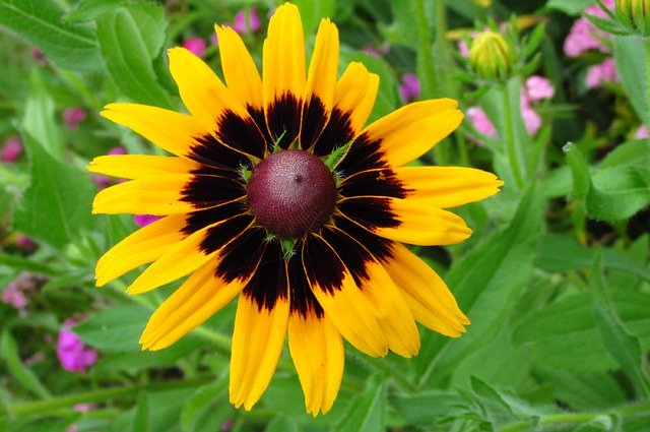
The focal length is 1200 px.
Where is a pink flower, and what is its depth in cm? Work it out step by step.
Pixel: (73, 350)
Endpoints: (62, 326), (84, 370)
Span in pixels = √((84 - 62)² + (370 - 326)²) = 49 px
Physical span ≈ 1.7 cm
Depth = focal length · physical span / span in pixels = 1200 · 1.7 / 49 = 41.6 cm
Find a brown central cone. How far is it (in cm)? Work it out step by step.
Pixel: (291, 193)
Endpoints: (247, 185), (335, 200)
Span in pixels = √((335 - 247)² + (200 - 185)²) = 89 px
Physical span ≈ 1.9 cm
Depth = focal length · physical span / span in pixels = 1200 · 1.9 / 89 = 25.6 cm
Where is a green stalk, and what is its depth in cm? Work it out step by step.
Pixel: (511, 138)
Endpoints: (503, 84), (520, 188)
Span in pixels = √((520 - 503)² + (188 - 84)²) = 105 px
Physical span ≈ 2.9 cm
Depth = focal length · physical span / span in pixels = 1200 · 2.9 / 105 = 33.1 cm
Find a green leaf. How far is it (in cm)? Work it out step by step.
Pixel: (486, 289)
Endpoints: (421, 386), (541, 197)
Span in pixels = √((541 - 421)² + (386 - 197)²) = 224 px
Physical span ≈ 5.6 cm
Depth = focal length · physical span / span in pixels = 1200 · 5.6 / 224 = 30.0 cm
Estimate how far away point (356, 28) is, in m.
0.485
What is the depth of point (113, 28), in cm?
29.4
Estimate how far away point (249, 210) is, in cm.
26.0
